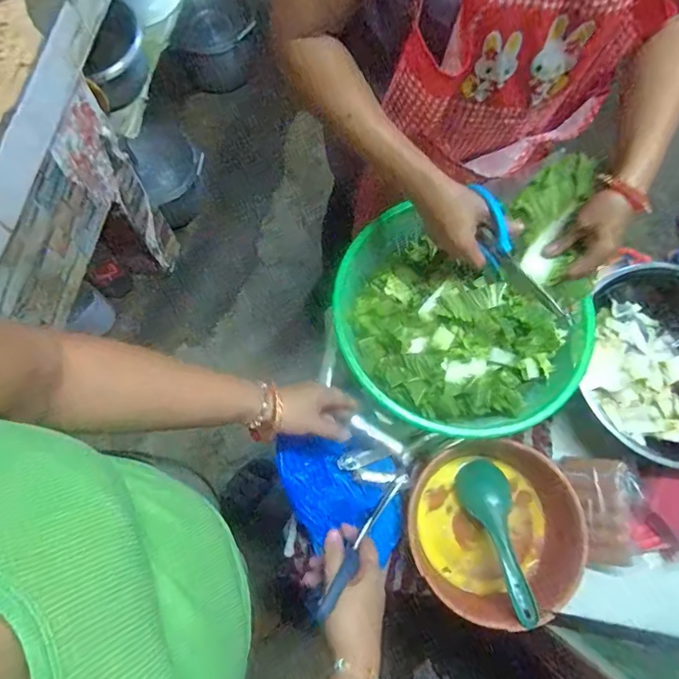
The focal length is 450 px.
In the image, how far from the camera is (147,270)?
145.0 cm

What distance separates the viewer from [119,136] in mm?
1068

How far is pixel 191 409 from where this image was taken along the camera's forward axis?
465 mm

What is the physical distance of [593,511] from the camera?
612 millimetres

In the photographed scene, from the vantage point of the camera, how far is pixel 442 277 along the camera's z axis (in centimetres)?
60.0

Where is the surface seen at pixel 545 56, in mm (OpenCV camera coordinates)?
(223, -307, 493)

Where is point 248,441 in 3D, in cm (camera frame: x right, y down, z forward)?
(-27.2, 30.4, 135.1)

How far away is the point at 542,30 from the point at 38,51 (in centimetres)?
77.4

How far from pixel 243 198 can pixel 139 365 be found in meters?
1.198

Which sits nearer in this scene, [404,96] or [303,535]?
[404,96]

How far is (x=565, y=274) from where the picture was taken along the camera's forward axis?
1.798ft

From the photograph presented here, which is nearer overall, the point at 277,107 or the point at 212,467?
the point at 212,467

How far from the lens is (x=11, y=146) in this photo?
84.5 centimetres

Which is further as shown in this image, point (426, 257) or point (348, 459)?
point (426, 257)

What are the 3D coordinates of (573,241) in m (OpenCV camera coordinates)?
(0.283, -0.119, 0.550)

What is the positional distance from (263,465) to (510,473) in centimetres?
82.6

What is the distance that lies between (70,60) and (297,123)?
77.2 centimetres

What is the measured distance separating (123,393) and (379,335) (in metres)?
0.339

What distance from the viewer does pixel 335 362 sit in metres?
0.716

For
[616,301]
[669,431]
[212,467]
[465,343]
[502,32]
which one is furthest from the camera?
[212,467]

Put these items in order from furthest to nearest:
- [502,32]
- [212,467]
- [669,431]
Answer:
1. [212,467]
2. [669,431]
3. [502,32]

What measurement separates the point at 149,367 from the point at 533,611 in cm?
51.7

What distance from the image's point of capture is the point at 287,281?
1511mm
